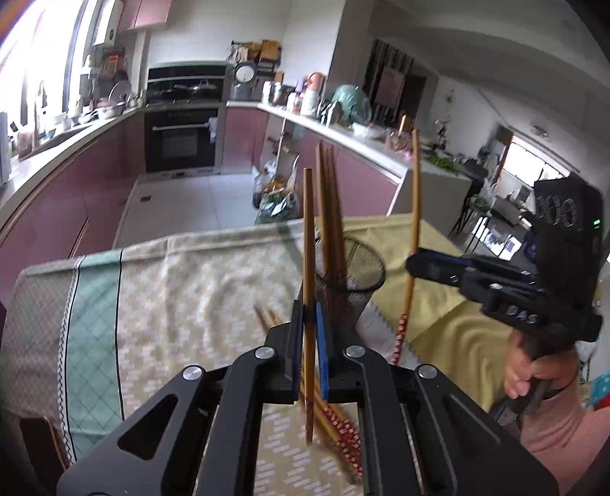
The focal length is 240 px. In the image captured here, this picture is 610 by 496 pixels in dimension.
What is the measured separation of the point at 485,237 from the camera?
10.352ft

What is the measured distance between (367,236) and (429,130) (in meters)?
4.811

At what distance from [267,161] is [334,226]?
197.0 centimetres

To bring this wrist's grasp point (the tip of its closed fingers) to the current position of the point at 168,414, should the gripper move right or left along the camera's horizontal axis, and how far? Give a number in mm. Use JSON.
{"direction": "left", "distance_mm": 43}

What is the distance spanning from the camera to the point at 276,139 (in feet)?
6.004

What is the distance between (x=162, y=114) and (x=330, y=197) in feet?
7.454

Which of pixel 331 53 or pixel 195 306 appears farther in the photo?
pixel 331 53

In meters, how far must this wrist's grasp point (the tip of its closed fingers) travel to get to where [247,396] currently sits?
0.076

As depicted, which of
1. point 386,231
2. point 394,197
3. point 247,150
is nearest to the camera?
point 386,231

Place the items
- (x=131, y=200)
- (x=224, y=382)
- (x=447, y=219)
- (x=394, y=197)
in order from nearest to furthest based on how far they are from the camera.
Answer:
(x=224, y=382), (x=394, y=197), (x=447, y=219), (x=131, y=200)

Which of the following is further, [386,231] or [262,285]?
[386,231]

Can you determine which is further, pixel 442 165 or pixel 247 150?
pixel 247 150

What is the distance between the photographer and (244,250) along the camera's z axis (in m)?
0.361

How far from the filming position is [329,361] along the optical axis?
0.248 feet

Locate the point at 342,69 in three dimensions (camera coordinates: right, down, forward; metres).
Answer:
(0.281, -1.438, 1.497)

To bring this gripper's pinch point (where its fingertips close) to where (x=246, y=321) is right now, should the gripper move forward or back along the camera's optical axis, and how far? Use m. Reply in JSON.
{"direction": "forward", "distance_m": 0.134}

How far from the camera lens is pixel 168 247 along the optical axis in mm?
318

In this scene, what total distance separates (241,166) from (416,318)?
246.1 centimetres

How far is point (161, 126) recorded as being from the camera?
1.694 m

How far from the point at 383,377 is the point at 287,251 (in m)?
0.325

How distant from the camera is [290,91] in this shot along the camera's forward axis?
5.874ft

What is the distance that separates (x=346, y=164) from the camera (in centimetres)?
104.6

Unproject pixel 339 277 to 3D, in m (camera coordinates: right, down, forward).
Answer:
(0.034, 0.033, 0.249)

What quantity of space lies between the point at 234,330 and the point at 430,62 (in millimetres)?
4704

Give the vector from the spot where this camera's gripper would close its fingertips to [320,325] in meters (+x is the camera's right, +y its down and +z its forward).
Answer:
(0.006, -0.001, -0.034)

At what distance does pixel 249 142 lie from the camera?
2250mm

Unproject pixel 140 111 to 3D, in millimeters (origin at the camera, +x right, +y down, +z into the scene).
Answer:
(-1538, -1240, 1470)
